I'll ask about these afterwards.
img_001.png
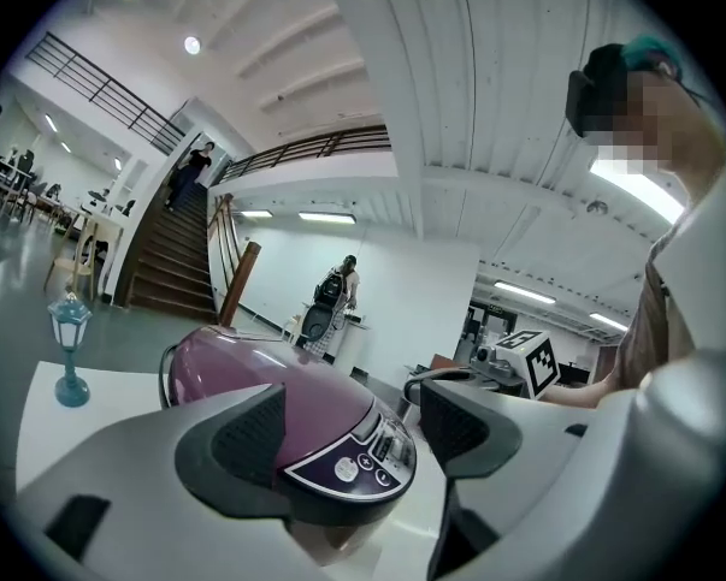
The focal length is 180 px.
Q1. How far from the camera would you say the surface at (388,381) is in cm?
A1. 254

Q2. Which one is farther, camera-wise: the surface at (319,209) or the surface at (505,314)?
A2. surface at (505,314)

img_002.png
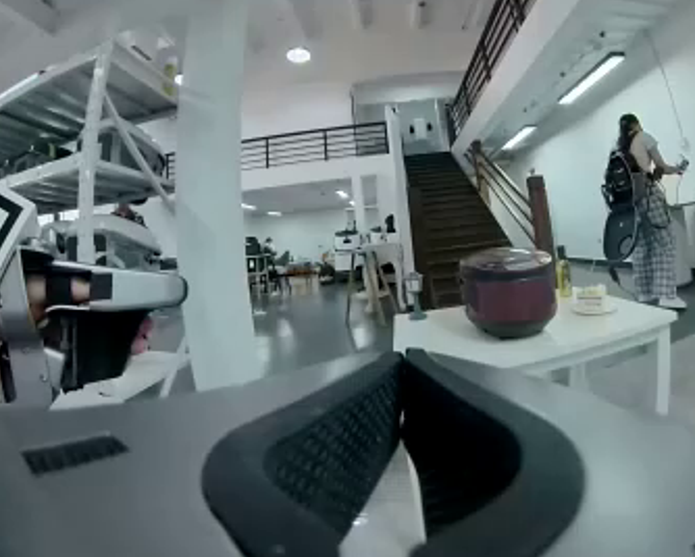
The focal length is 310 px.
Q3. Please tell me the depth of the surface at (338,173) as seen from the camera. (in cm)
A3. 715

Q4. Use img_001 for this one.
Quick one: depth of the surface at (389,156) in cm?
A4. 189

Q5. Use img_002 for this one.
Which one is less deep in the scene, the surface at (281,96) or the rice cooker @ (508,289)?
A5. rice cooker @ (508,289)

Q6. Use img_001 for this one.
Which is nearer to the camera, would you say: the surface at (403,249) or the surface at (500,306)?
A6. surface at (403,249)

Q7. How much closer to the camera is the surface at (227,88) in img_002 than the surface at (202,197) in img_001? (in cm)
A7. 211

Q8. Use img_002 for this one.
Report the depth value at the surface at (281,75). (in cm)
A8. 716

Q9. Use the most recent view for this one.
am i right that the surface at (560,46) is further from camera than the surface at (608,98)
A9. nope

